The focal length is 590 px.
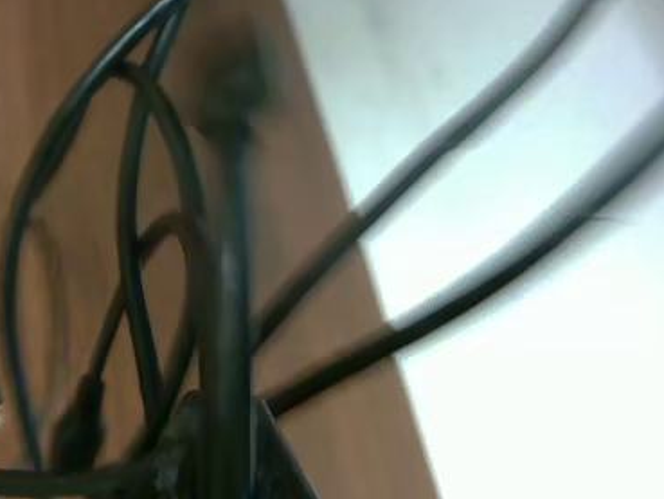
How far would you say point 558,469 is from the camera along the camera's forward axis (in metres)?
0.610

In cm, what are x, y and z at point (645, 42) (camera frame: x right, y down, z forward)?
(28.3, -19.1, 58.1)

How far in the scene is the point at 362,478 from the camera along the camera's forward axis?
0.603 m

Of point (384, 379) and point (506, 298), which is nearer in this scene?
point (506, 298)

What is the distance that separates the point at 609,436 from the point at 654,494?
5.2 centimetres

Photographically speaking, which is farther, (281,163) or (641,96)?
(281,163)

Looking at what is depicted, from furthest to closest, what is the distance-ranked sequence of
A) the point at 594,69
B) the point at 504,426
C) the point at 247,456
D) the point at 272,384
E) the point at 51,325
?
the point at 504,426, the point at 594,69, the point at 272,384, the point at 51,325, the point at 247,456

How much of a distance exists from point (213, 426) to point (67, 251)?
42.0 cm

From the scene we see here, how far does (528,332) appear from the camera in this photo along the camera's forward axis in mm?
635

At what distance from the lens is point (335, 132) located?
0.808 metres

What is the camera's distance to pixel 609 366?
23.12 inches

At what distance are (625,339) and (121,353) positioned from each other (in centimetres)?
44.6

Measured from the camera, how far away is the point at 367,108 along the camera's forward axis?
77.6 cm

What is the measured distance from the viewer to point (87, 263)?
458mm

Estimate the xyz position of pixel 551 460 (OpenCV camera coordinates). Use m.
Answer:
(0.206, 0.201, 0.615)

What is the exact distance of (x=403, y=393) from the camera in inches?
27.92

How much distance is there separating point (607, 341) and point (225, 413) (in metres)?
0.575

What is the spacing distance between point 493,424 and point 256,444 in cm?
62.1

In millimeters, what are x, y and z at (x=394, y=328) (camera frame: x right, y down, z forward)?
(71, 94, 729)

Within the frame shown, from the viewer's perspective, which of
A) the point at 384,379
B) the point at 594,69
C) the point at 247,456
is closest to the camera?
the point at 247,456

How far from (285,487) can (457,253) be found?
637 millimetres

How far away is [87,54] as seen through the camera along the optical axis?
54.5 centimetres
